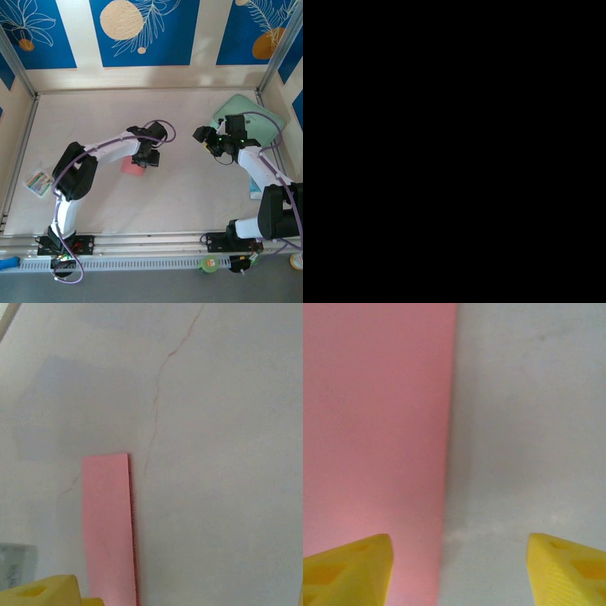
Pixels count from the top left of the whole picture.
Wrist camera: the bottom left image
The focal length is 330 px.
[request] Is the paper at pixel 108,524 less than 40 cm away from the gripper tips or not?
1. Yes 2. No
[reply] 1
